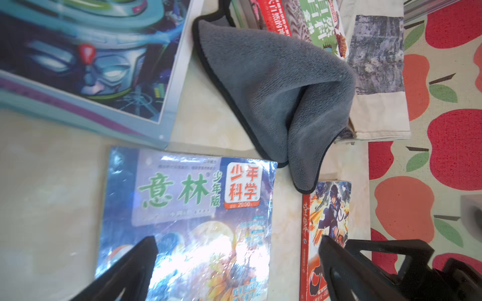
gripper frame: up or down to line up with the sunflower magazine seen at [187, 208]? Move down.
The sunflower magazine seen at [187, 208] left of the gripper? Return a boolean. True
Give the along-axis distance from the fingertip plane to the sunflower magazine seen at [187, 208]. Around 69 millimeters forward.
